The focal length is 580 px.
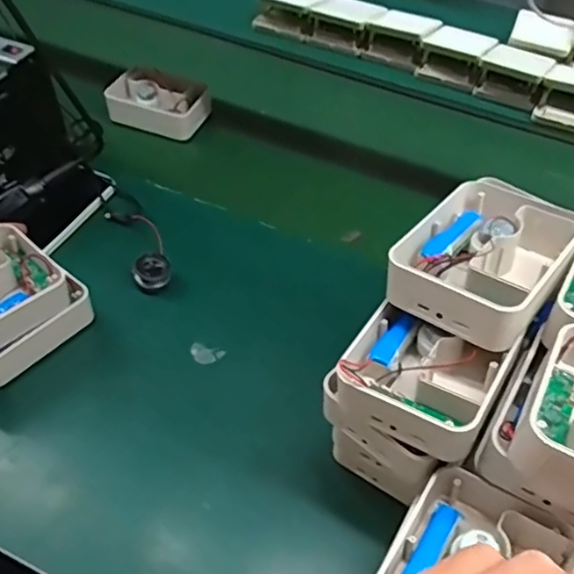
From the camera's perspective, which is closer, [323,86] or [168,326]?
[168,326]

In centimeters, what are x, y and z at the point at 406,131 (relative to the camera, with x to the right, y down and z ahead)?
(22.6, -29.1, 111.7)

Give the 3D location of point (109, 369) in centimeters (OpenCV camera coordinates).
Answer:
(-17.6, 8.3, 57.9)

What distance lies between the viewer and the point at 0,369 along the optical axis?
54.3 cm

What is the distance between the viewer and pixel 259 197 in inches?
29.92

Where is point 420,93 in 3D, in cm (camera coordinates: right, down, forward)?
(22.8, -32.7, 101.4)

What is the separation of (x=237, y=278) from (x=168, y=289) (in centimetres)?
8.2

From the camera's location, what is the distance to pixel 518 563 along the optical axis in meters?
0.270

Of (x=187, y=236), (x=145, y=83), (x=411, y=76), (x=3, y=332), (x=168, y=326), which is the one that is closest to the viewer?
(x=3, y=332)

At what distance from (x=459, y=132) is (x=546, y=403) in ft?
2.686

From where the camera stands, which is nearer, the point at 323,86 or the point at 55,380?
the point at 55,380

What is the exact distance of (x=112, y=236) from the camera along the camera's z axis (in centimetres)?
69.8

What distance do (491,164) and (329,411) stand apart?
2.511 feet

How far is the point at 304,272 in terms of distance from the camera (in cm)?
70.6

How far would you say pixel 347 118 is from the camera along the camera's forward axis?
1.157m

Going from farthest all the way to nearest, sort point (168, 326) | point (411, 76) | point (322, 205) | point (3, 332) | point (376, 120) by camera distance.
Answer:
point (376, 120), point (411, 76), point (322, 205), point (168, 326), point (3, 332)

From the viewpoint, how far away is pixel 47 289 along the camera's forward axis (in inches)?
21.27

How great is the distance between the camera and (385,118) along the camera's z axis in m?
1.125

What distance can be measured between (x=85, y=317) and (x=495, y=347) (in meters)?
0.404

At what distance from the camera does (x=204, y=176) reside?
812 millimetres

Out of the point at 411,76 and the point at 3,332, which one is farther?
the point at 411,76

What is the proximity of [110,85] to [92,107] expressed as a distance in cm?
4.0

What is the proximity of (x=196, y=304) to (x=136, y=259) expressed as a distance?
0.285ft
